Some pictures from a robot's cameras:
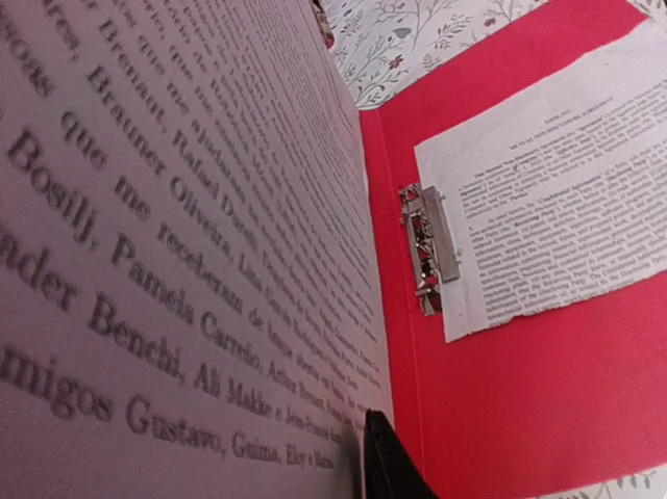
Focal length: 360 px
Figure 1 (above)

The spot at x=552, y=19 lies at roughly 198 millimeters from the camera.
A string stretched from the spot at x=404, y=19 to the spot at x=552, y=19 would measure 185 millimeters.
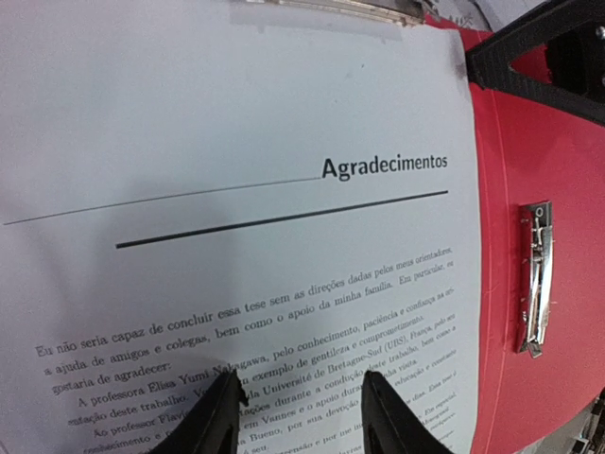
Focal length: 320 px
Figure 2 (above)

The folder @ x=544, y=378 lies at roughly 176 millimeters from the camera.
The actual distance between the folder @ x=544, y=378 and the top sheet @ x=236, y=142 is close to 263 millimeters.
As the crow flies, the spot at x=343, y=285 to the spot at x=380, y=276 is 16 millimeters.
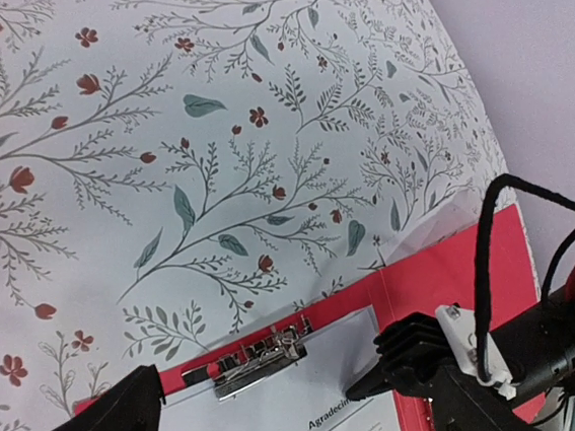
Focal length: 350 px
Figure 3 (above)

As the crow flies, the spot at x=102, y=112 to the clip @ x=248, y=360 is 182 millimeters.
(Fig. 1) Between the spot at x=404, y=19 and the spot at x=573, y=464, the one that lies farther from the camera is the spot at x=404, y=19.
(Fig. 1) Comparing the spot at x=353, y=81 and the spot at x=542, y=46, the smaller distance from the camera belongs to the spot at x=542, y=46.
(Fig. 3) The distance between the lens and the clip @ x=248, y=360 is 206 millimeters.
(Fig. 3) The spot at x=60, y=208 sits 167 millimeters from the camera.
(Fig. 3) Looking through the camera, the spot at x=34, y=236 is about 156 millimeters away.
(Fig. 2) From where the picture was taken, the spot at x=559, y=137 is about 165 millimeters away.
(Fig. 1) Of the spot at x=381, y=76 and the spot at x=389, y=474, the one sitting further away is the spot at x=381, y=76.
